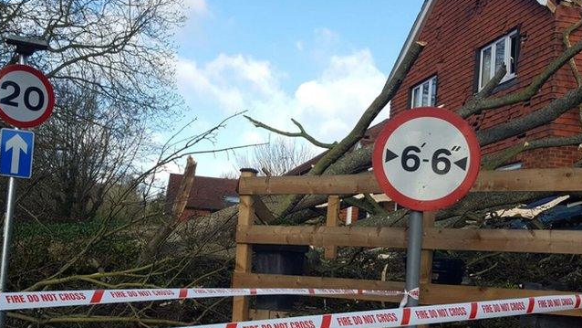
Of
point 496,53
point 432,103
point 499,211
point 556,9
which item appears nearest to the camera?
point 499,211

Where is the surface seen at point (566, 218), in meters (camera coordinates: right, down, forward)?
(3.13, 0.63, 8.46)

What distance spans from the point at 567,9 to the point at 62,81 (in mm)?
10099

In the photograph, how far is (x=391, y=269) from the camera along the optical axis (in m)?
8.13

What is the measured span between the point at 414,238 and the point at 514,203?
3.97 meters

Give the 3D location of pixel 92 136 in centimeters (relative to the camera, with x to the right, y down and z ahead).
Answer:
(-607, -83, 2259)

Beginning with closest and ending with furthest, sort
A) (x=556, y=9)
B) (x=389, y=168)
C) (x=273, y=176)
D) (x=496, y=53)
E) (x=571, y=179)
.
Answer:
1. (x=389, y=168)
2. (x=571, y=179)
3. (x=273, y=176)
4. (x=556, y=9)
5. (x=496, y=53)

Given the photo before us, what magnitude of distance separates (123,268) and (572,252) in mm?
4772

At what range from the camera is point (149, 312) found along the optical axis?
7.53m

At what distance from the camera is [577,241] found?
4.92 metres

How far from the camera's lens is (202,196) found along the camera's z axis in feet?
167

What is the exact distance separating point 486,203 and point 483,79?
1053cm

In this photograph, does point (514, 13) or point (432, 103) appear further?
point (432, 103)

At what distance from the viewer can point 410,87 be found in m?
21.2

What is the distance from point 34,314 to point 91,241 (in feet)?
2.88

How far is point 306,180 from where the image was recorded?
6.04m

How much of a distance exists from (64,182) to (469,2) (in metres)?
12.4

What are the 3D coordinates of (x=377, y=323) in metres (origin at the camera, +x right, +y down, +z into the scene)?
(0.45, 0.84, 3.86)

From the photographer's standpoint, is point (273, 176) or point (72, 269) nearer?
point (273, 176)

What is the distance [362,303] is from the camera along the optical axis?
6.73 meters

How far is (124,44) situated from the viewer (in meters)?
15.4

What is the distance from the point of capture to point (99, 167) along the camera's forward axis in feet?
77.7

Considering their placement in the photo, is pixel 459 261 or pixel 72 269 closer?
pixel 459 261
